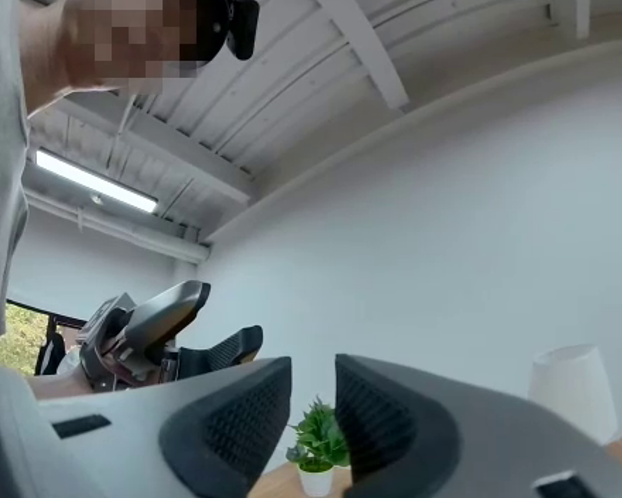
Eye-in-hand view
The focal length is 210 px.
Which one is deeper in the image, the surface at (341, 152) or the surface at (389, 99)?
the surface at (341, 152)
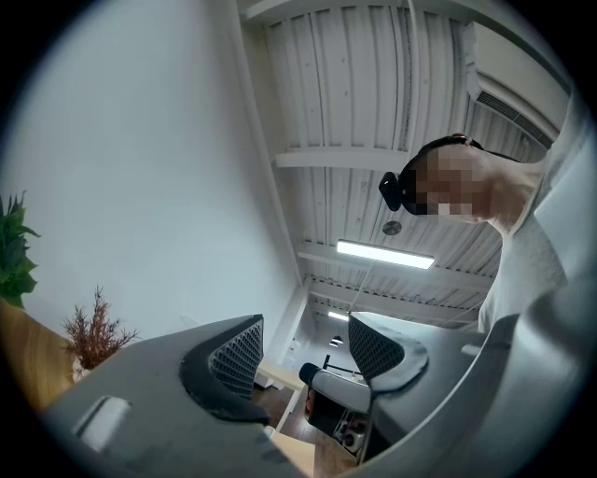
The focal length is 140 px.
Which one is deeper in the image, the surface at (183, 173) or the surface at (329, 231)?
the surface at (329, 231)
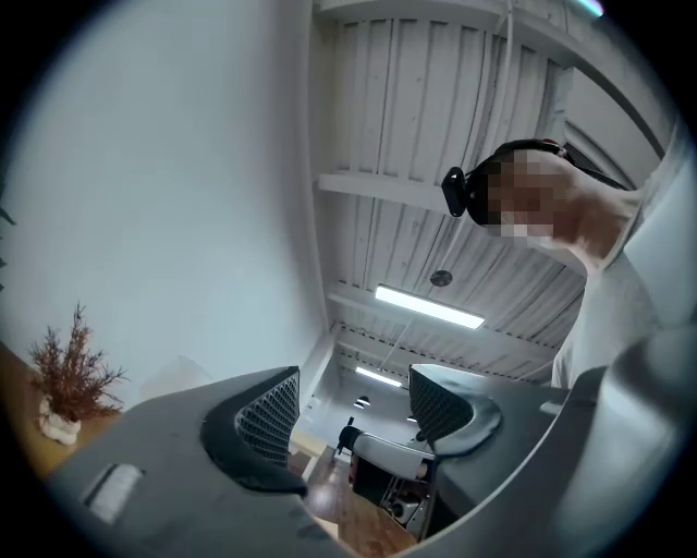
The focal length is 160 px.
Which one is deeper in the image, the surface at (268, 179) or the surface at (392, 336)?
the surface at (392, 336)
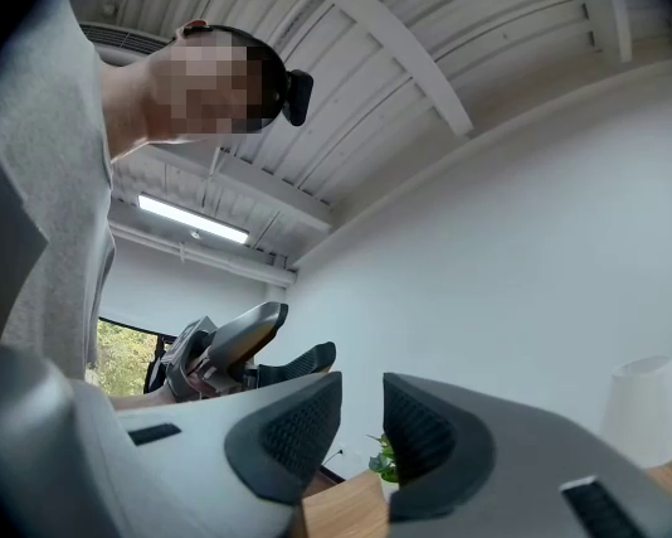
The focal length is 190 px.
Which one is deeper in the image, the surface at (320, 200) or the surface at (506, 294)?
the surface at (320, 200)
